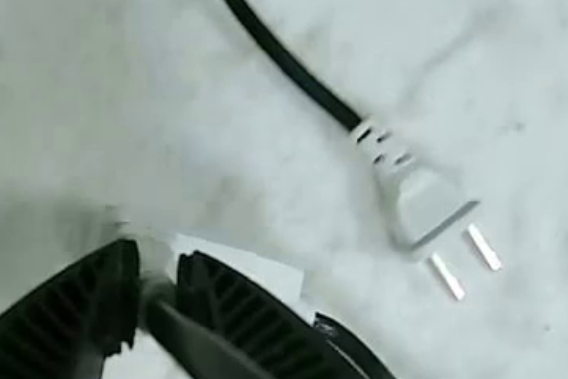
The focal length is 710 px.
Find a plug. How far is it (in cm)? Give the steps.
Location: (427, 211)
Edges: (392, 241), (446, 177)
Apparent span = √((446 - 392)² + (241 - 177)²) = 84 px
Physical span ≈ 2.2 cm
Depth = focal length × physical span / apparent span = 710 × 2.2 / 84 = 18.6 cm
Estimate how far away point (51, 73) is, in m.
0.184
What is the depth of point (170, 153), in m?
0.186
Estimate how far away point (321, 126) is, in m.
0.190
